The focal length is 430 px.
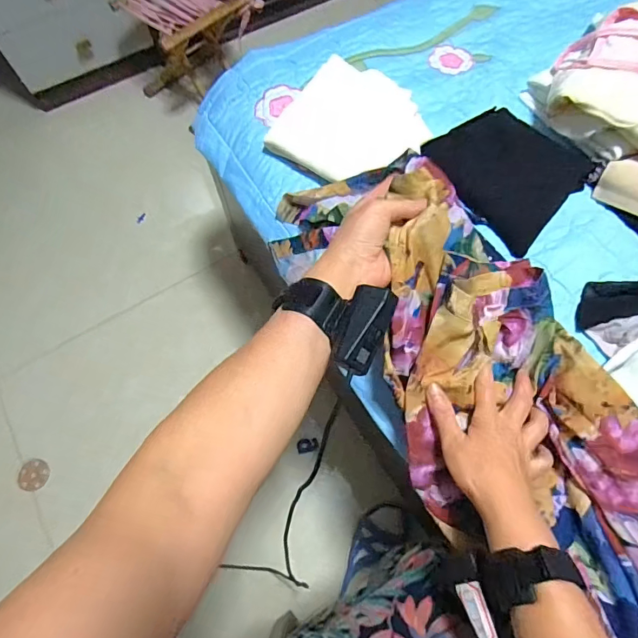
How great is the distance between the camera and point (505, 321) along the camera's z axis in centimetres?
46.3

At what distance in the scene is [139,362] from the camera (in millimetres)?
1084

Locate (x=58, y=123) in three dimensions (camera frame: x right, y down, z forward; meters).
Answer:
(-0.827, -0.621, 1.351)

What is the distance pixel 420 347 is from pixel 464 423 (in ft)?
0.31

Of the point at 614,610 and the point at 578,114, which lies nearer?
the point at 614,610

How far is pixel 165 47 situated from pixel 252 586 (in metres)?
1.26

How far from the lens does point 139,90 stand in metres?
1.35

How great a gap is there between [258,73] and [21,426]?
3.032 ft

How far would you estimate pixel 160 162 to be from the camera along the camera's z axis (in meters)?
1.24

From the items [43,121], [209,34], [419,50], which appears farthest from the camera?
[43,121]

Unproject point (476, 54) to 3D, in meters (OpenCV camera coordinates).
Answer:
(0.259, -0.438, 0.704)

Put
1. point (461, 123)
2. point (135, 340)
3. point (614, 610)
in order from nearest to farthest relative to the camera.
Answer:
point (614, 610)
point (461, 123)
point (135, 340)

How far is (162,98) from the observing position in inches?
52.78

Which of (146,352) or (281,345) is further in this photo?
(146,352)

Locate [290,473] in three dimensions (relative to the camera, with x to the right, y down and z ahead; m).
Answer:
(-0.063, 0.333, 0.942)

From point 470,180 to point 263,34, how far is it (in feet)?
4.04

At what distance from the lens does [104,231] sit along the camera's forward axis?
3.838 ft

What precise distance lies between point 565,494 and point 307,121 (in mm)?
545

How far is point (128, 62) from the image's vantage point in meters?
1.38

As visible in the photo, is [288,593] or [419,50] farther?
[288,593]

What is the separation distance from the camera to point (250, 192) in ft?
2.02

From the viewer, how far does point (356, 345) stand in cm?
33.3

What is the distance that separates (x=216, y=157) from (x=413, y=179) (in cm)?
35.5
